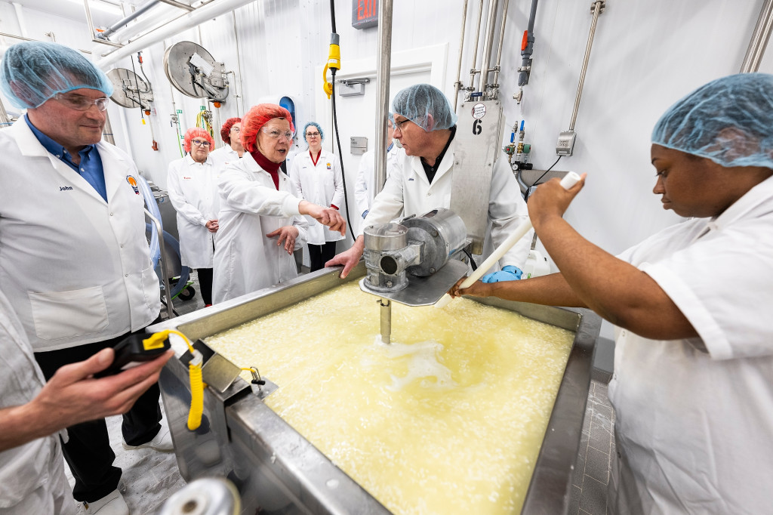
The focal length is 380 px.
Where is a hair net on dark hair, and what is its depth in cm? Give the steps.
Location: (423, 107)
Edge pixels: (394, 97), (455, 118)
Size in pixels = sqrt((455 - 394)^2 + (118 - 97)^2) = 65 px
Real size ≈ 24.5 cm
Depth = focal length * real size / size in pixels = 380 * 24.5 / 65 = 143.2 cm
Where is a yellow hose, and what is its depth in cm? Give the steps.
Location: (191, 374)
Edge pixels: (169, 329), (200, 424)
Size in pixels = sqrt((200 - 169)^2 + (424 - 329)^2) = 100 px
Real size ≈ 22.0 cm
Depth = focal length * real size / size in pixels = 380 * 22.0 / 100 = 83.6 cm
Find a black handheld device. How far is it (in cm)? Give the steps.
Location: (134, 353)
Edge pixels: (94, 374), (167, 338)
Size in pixels = sqrt((167 - 94)^2 + (374 - 338)^2) = 81 px
Real size ≈ 14.7 cm
Depth = focal length * real size / size in pixels = 380 * 14.7 / 81 = 69.0 cm
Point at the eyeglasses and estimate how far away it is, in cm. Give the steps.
Location: (81, 101)
Edge pixels: (54, 98), (106, 105)
Size in pixels = sqrt((106 - 54)^2 + (105 - 98)^2) = 52 px
Real size ≈ 17.2 cm
Depth = focal length * real size / size in pixels = 380 * 17.2 / 52 = 125.7 cm
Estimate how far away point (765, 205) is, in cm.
70.6
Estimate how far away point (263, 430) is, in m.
0.813
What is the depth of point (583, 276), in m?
0.750
